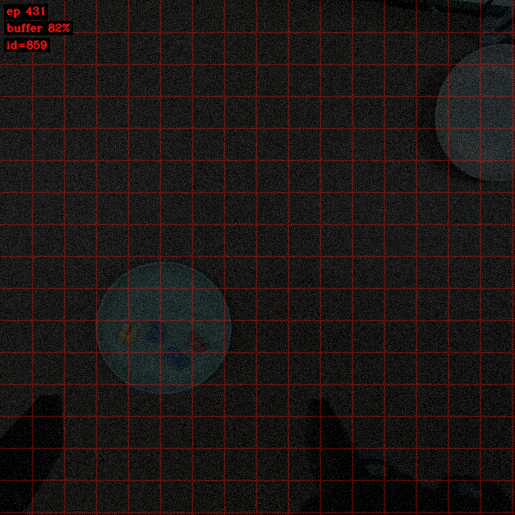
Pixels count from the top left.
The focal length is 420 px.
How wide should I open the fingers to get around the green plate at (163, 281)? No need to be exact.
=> 20 cm.
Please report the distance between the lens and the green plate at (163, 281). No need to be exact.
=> 63 cm.
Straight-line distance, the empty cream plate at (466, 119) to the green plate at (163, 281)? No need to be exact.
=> 53 cm.
